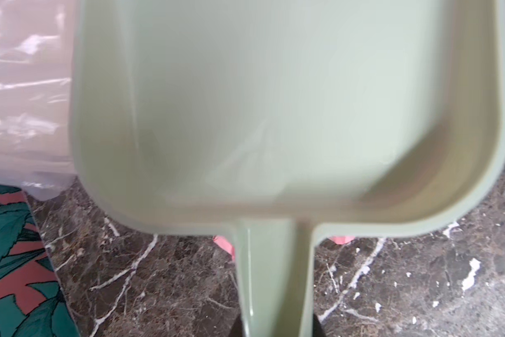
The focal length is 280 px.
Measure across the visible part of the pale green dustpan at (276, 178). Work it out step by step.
Real size ≈ 10.8 cm
Edges: (80, 178), (497, 178)
Size in pixels = 497 - 80 = 417 px
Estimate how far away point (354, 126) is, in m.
0.090
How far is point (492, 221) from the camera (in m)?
0.271
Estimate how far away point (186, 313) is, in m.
0.367
